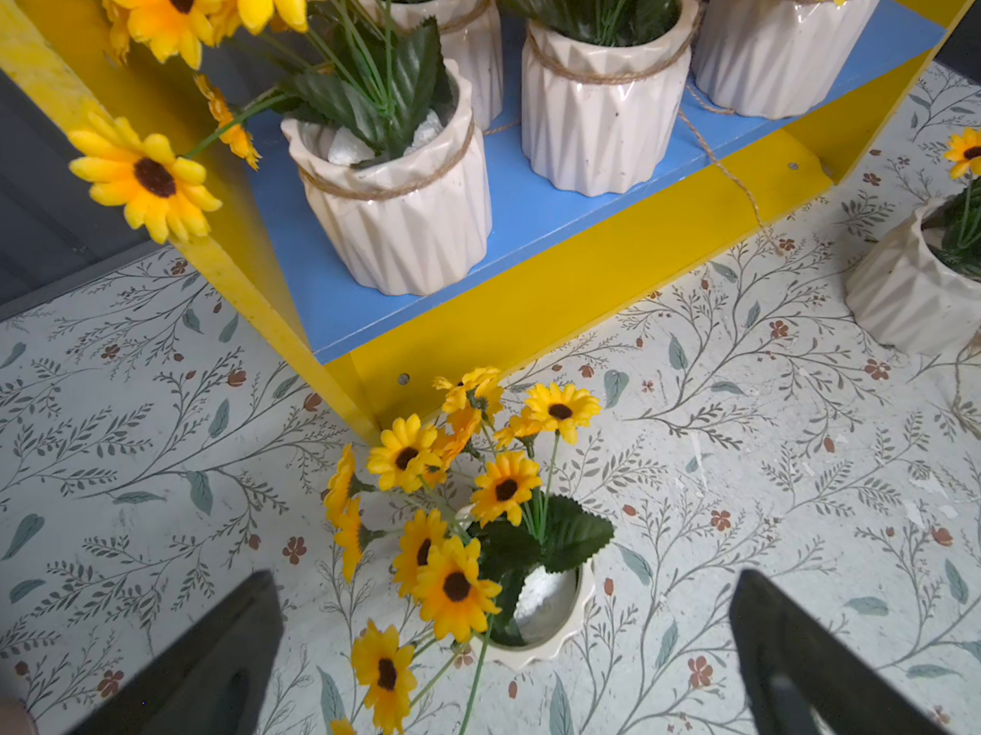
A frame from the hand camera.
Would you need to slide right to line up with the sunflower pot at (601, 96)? Yep.
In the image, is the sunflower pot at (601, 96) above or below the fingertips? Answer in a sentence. The sunflower pot at (601, 96) appears above the fingertips in the image.
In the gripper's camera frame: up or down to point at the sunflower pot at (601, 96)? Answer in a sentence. It's up.
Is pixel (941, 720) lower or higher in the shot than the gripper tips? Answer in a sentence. In the shot, pixel (941, 720) appears lower than the gripper tips.
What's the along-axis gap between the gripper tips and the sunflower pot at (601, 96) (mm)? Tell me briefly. About 188 mm along the axis.
